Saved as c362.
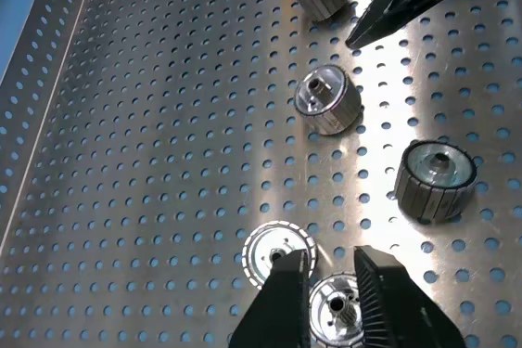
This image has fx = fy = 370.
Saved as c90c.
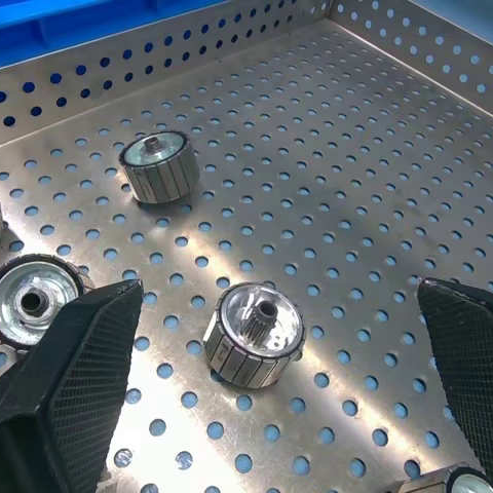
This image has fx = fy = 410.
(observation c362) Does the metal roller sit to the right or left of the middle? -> right
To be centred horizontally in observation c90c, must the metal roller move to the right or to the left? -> right
